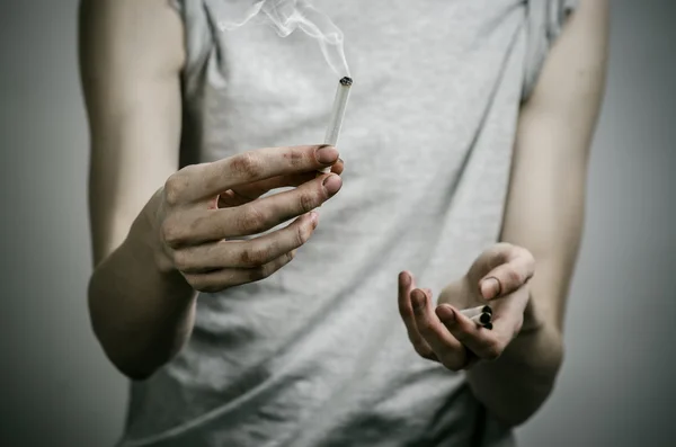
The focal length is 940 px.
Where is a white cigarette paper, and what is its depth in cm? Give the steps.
Pixel: (337, 114)
Edge pixels: (323, 171), (346, 77)
Apparent size = √((346 - 323)² + (171 - 77)²) = 97 px
Physical size ≈ 6.5 cm
Distance = focal length × physical size / apparent size = 940 × 6.5 / 97 = 63.0 cm
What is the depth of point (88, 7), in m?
0.928
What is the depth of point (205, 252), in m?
0.651
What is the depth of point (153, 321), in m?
0.819
